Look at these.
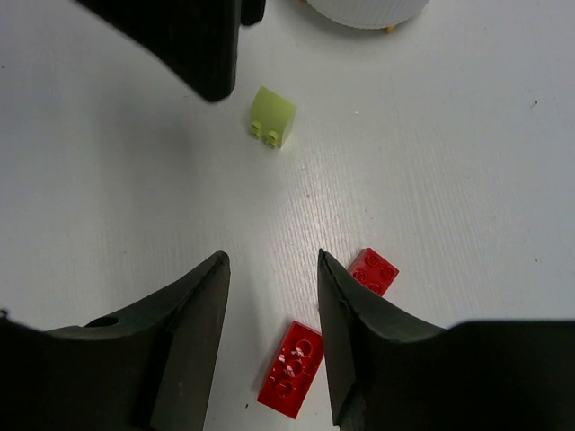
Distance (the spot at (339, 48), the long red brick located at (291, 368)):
11.2 inches.
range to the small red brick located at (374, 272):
11.0 inches.
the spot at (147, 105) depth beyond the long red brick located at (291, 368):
1.8 inches.
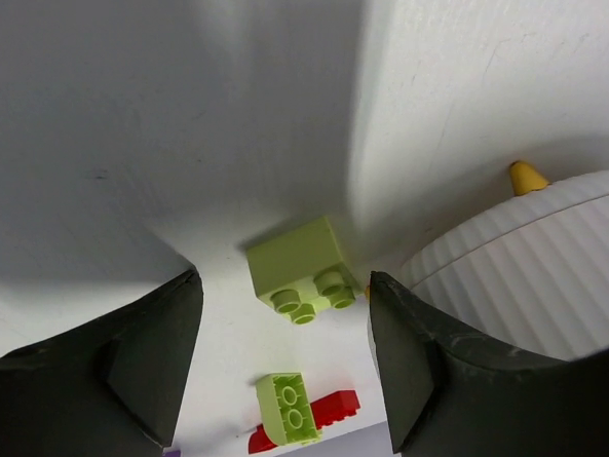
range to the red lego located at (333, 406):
16.1 inches.
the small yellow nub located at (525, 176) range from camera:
5.6 inches.
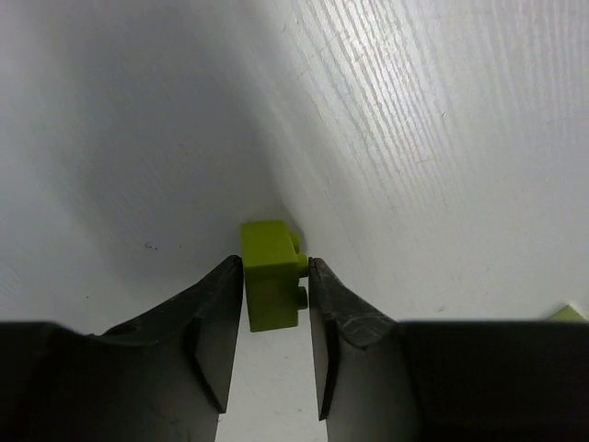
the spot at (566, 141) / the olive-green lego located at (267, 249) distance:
5.0 inches.
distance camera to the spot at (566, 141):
5.7 inches.
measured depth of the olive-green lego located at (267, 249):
5.3 inches.
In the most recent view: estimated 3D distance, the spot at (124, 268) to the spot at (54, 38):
3.6 inches.
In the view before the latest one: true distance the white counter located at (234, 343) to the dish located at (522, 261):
5.9 inches.
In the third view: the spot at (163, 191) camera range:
5.7 inches.
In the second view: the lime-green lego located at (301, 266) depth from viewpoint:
5.1 inches.
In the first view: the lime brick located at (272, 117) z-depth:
10.7 inches.
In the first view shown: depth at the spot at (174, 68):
5.0 inches.
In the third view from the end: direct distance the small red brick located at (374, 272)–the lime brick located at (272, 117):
5.7 inches.
